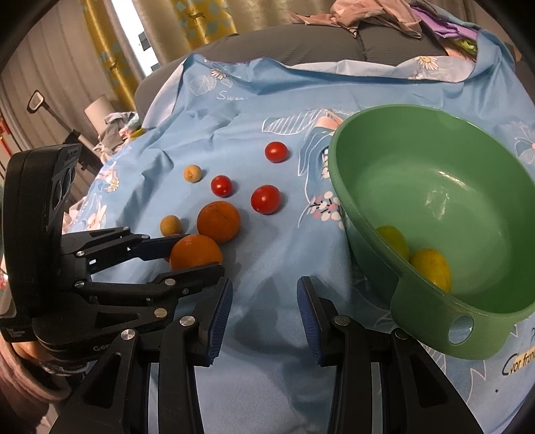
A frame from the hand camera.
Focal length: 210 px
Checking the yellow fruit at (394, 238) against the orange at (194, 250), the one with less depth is the yellow fruit.
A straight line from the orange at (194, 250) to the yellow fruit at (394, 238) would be 0.15 m long.
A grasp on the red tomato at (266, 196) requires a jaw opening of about 0.03 m.
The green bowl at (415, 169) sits 0.17 m from the camera.
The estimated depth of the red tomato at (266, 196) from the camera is 0.19 m.
